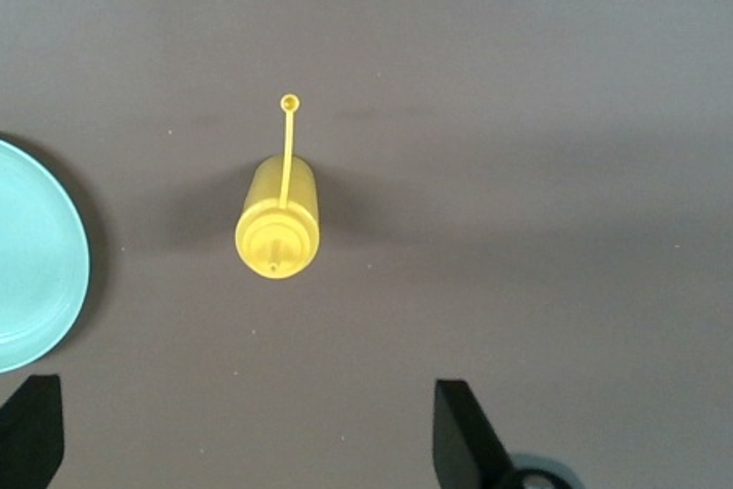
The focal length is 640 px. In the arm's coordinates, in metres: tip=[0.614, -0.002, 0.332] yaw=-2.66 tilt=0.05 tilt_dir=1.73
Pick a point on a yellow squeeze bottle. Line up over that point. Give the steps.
Yellow squeeze bottle: at (278, 226)
Spot straight below the gripper: (277, 217)
Gap right in the picture ≈ 0.001 m
Gap up in the picture ≈ -0.004 m
Picture right, in the arm's axes = (cos(yaw), sin(yaw)) = (cos(-2.66), sin(-2.66)) = (-0.886, -0.463)
Picture up, in the arm's axes = (-sin(yaw), cos(yaw)) = (0.463, -0.886)
Move = gap right × picture right + gap up × picture up = 0.001 × (-0.886, -0.463) + (-0.004) × (0.463, -0.886) = (-0.003, 0.003) m
Goal = tip + move = (0.614, -0.002) + (-0.003, 0.003) = (0.611, 0.001) m
Length of the move = √((-0.003)² + 0.003²) = 0.004 m
Lined up already (within 0.02 m)? 0.004 < 0.02, so yes
